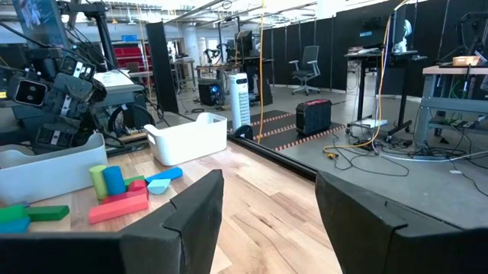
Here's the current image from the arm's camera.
end effector lateral offset to the red block located at x=104, y=212 (centimetres; positive means right)	-24.8
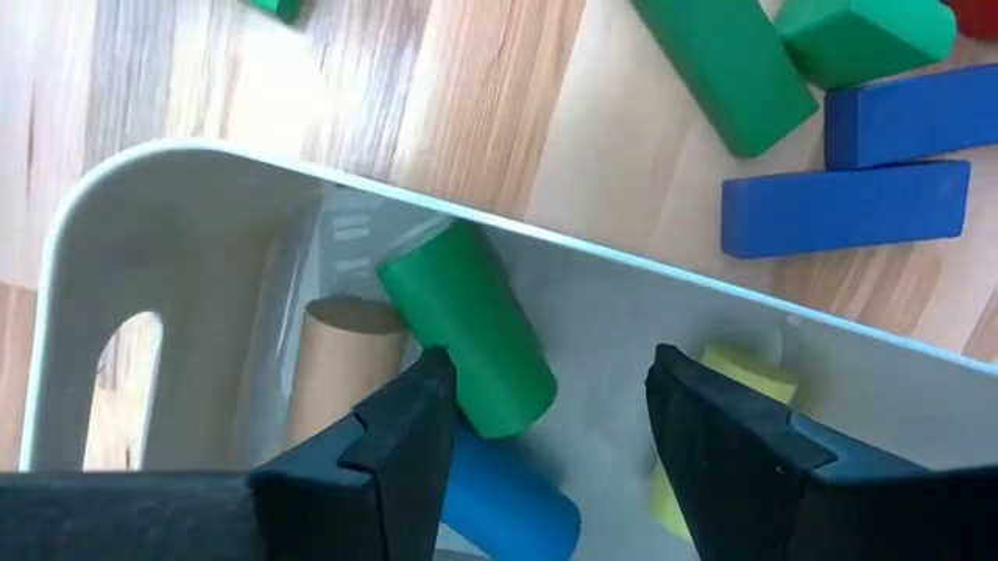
end effector lateral offset to the green cylinder located at x=456, y=303 (centimetres; count right as positive)	-2.4
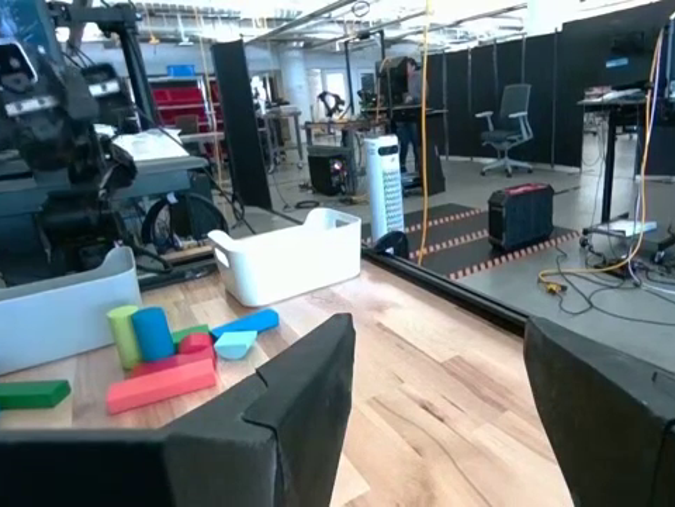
end effector lateral offset to the red block located at x=144, y=389 (centimetres; positive means right)	-24.2
